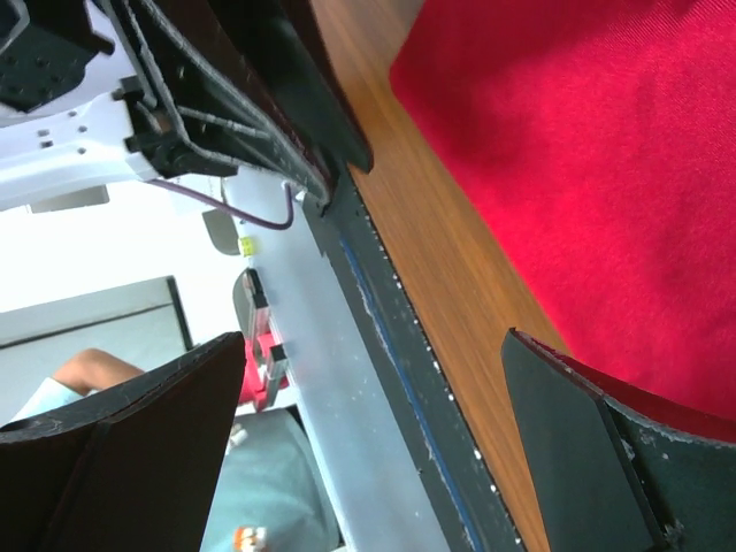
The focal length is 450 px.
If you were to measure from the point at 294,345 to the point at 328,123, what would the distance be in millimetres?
582

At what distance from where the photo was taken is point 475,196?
0.757 feet

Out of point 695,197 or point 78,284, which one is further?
point 78,284

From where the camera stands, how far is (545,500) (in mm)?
113

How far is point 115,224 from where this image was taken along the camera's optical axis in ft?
7.52

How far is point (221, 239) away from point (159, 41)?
4.482 feet

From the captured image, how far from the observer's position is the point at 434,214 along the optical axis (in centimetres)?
28.7

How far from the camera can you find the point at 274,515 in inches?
40.15

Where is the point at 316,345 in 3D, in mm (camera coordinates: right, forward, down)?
(-82, 619, 85)

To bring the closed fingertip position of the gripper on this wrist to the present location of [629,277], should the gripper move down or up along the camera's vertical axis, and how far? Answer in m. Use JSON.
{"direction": "up", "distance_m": 0.020}

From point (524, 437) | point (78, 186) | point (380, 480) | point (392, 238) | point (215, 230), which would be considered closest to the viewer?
point (524, 437)

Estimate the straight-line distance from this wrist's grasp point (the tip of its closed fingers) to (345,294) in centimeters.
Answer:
31.1

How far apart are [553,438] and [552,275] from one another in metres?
0.10

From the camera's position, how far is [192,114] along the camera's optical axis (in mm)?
206

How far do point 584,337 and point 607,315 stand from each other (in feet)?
0.05

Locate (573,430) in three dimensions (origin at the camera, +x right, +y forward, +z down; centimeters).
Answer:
(4.2, 9.7, 3.2)

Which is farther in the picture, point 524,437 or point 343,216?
point 343,216

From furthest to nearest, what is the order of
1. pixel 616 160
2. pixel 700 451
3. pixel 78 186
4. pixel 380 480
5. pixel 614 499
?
pixel 380 480 → pixel 78 186 → pixel 616 160 → pixel 614 499 → pixel 700 451

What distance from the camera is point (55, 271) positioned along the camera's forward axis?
226.4 centimetres

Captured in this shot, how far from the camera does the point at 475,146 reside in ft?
0.73

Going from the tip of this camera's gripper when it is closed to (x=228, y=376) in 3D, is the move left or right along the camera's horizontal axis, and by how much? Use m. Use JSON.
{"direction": "left", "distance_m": 0.042}

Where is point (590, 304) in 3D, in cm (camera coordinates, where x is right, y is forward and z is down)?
(8.7, 18.3, 0.9)

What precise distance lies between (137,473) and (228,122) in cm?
16.1

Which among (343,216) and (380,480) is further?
(380,480)

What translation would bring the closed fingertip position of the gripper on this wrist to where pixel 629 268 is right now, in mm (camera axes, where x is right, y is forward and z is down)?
(94, 16, -23)

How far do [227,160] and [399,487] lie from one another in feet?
1.22

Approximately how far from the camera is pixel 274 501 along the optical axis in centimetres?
103.3
